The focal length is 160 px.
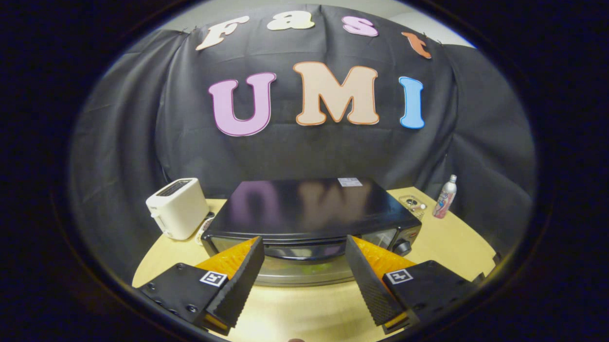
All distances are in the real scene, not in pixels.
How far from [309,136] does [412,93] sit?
57.3 centimetres

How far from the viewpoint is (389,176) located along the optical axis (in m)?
0.710

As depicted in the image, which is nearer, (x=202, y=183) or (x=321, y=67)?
(x=321, y=67)

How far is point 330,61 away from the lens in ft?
1.601

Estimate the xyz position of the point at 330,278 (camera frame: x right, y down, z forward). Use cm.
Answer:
(4.5, 21.8, 21.8)

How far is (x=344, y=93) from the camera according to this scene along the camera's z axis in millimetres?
545

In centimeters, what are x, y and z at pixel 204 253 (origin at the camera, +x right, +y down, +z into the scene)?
(-26.8, 24.6, 30.4)

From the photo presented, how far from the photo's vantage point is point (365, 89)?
1.772 feet

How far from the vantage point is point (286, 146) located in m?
0.617

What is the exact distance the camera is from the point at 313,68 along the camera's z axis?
494 mm

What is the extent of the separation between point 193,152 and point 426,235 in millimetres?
966

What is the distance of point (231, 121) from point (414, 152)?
2.823 ft

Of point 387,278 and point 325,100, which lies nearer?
point 387,278

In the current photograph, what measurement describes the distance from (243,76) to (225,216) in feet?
1.969

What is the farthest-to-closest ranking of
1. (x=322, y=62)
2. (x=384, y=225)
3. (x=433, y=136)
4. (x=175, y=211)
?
1. (x=433, y=136)
2. (x=322, y=62)
3. (x=175, y=211)
4. (x=384, y=225)

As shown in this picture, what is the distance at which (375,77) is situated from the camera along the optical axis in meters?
0.519

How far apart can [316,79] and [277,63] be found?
0.179 meters

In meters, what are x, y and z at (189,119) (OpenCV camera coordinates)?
(-0.505, -0.265, 0.532)

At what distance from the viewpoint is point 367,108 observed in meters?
0.575

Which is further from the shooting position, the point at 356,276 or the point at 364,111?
the point at 364,111

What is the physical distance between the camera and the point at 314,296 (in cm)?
21.5

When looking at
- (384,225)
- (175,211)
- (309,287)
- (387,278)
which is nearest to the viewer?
(387,278)

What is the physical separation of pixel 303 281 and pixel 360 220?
16.4cm
